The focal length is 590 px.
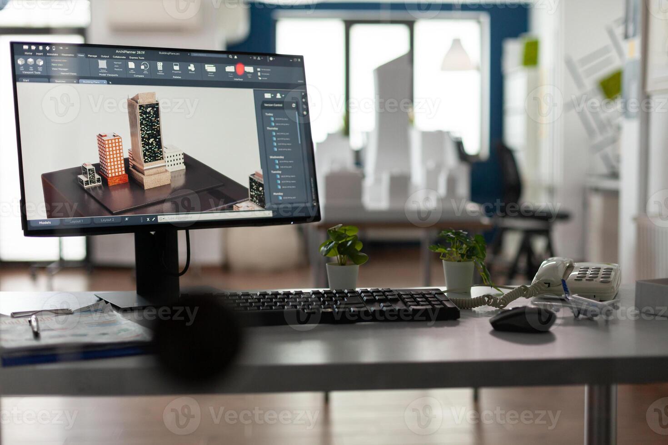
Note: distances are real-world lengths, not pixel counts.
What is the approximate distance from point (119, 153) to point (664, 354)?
0.92 meters

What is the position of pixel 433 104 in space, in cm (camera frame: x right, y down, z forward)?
(111, -132, 664)

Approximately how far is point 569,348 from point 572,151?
5.20 m

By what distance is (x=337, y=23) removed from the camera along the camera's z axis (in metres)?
6.74

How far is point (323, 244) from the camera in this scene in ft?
4.01

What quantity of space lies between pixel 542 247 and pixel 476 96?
76.0 inches

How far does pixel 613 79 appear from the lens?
4.95 metres

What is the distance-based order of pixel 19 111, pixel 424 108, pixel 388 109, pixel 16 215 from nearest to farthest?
1. pixel 19 111
2. pixel 388 109
3. pixel 16 215
4. pixel 424 108

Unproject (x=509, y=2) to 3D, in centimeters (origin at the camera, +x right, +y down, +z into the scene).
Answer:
(198, -249, 672)

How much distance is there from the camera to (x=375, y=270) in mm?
5703

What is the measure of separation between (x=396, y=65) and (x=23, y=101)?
7.00 ft

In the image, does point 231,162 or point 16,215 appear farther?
point 16,215

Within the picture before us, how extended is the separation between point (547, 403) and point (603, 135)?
12.6 ft

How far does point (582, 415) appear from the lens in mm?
2193

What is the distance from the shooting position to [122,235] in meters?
5.39

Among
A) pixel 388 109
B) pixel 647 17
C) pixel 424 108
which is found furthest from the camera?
pixel 424 108

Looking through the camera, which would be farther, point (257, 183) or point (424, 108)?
point (424, 108)

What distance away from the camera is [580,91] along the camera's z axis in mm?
5566

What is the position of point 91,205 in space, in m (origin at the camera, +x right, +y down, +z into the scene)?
(-0.43, -0.03, 1.04)

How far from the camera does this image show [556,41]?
574 cm

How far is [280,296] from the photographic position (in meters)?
1.03

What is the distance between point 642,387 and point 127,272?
4.31 metres

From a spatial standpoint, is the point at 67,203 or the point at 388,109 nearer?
the point at 67,203
